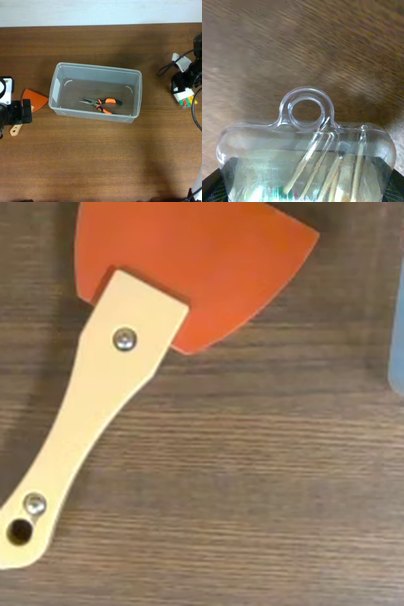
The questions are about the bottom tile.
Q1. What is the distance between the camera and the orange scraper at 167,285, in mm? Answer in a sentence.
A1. The camera is separated from the orange scraper at 167,285 by 266 millimeters.

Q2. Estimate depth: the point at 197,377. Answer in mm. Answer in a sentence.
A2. From the viewpoint of this photo, the point at 197,377 is 279 millimeters away.

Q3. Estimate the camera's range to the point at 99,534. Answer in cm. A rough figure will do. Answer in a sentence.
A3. The point at 99,534 has a depth from the camera of 27 centimeters.

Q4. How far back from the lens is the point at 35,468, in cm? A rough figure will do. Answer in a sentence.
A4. From where the picture was taken, the point at 35,468 is about 26 centimeters away.

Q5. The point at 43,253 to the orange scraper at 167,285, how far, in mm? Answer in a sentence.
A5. The real-world distance between the point at 43,253 and the orange scraper at 167,285 is approximately 58 millimeters.

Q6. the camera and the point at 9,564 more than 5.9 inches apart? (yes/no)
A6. Yes.

